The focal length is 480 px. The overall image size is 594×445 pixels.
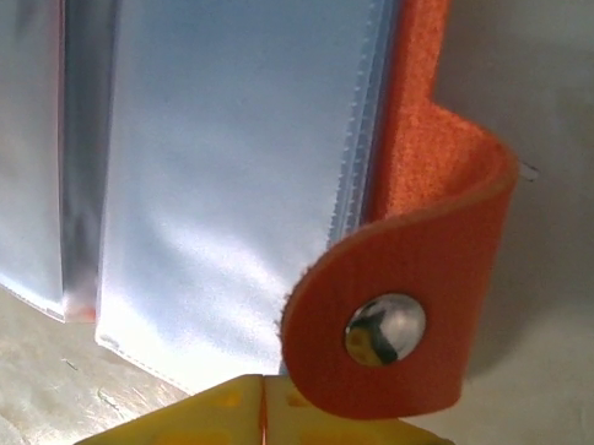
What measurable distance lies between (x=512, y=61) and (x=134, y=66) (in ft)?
0.218

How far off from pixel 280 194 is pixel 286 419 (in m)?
0.036

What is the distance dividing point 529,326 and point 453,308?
0.095ft

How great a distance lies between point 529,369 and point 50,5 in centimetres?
11.8

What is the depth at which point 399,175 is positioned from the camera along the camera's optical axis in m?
0.076

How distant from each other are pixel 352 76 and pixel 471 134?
0.020m

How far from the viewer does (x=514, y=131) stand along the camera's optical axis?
0.252 ft

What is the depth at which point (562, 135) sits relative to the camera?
0.243 ft

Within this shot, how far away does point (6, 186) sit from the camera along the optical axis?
4.80 inches

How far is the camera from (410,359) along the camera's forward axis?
2.45 inches

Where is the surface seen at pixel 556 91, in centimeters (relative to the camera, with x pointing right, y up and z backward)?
(3.8, 1.9, -7.3)

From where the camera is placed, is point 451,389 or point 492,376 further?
point 492,376

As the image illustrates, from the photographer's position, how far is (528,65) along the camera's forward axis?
0.074 metres

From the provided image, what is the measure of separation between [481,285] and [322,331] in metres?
0.021

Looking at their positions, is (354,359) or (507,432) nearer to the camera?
(354,359)

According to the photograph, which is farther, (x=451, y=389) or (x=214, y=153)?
(x=214, y=153)

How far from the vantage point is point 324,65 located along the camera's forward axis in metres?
0.076

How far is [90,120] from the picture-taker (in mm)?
104

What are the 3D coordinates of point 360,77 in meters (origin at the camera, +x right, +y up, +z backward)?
(0.010, 0.022, -0.075)

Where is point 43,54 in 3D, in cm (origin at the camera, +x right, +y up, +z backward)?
(-5.7, 3.8, -10.4)

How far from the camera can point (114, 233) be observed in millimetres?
103
